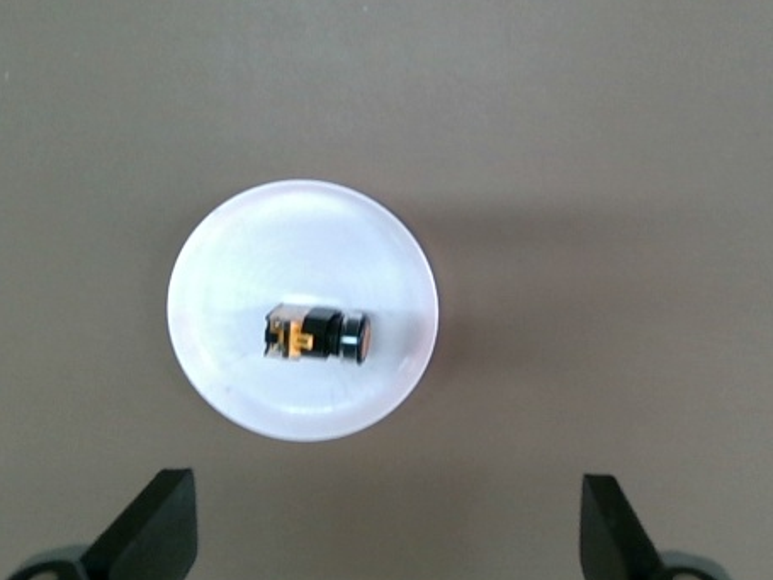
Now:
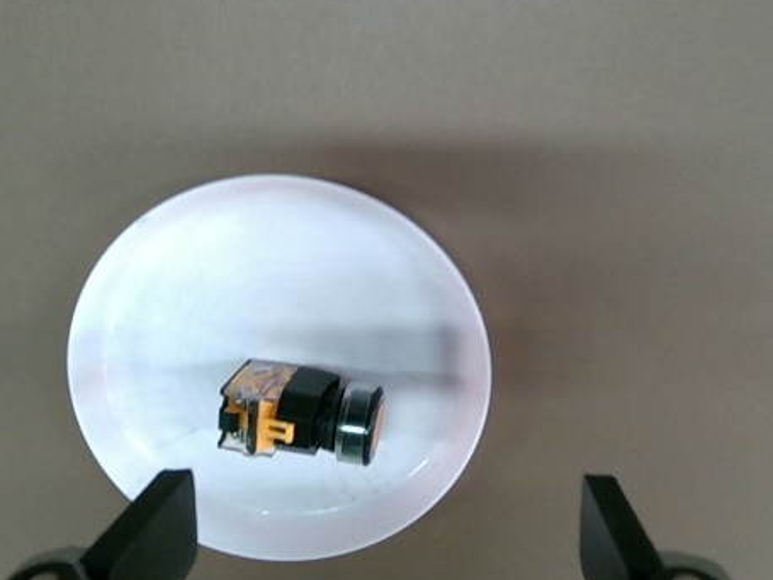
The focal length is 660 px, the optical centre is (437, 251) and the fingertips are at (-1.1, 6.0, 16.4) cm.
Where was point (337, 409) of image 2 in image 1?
[339, 328]
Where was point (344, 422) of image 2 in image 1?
[344, 335]
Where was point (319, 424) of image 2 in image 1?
[328, 337]
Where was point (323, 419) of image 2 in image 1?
[331, 333]
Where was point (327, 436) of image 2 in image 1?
[333, 345]
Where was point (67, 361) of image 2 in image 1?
[167, 306]
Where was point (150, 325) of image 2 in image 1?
[216, 283]
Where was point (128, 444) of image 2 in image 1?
[203, 364]
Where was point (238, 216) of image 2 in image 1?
[273, 209]
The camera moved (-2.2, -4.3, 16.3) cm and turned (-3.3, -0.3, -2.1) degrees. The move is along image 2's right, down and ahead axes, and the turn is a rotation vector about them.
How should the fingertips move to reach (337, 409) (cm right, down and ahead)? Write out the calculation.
In image 1: (339, 328)
Lens distortion: small
Without the rotation = (339, 328) rotated by (3.3, 0.3, 2.1) degrees = (341, 286)
Parallax in y = 286 - 409 = -123 px
Pixels from centre = 286 - 251 = 35 px
Depth = (focal length * move down - pixels from centre * move ahead) / parallax = (660 * (-4.3) - 35 * 16.3) / (-123) = (-2838 - 570.5) / (-123) = -3408.5 / (-123) = 27.7 cm
Right of the camera = (x - centre x) * depth / focal length = (337 - 437) * 27.7 / 660 = -4.2 cm
Down from the camera = (y - centre y) * depth / focal length = (409 - 251) * 27.7 / 660 = 6.6 cm
From the fingertips = (right, down, depth) - fingertips = (-4.2, 6.6, 27.7) - (-1.1, 6.0, 16.4) = (-3.1, 0.6, 11.3) cm
Between the fingers? no
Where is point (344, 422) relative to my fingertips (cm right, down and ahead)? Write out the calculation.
In image 1: (344, 335)
Lens distortion: small
Without the rotation = (344, 335) rotated by (3.3, 0.3, 2.1) degrees = (346, 293)
Parallax in y = 293 - 422 = -129 px
Pixels from centre = 293 - 251 = 42 px
Depth = (focal length * move down - pixels from centre * move ahead) / parallax = (660 * (-4.3) - 42 * 16.3) / (-129) = (-2838 - 684.6) / (-129) = -3522.6 / (-129) = 27.3 cm
Right of the camera = (x - centre x) * depth / focal length = (344 - 437) * 27.3 / 660 = -3.8 cm
Down from the camera = (y - centre y) * depth / focal length = (422 - 251) * 27.3 / 660 = 7.1 cm
From the fingertips = (right, down, depth) - fingertips = (-3.8, 7.1, 27.3) - (-1.1, 6.0, 16.4) = (-2.7, 1.1, 10.9) cm
Between the fingers? no
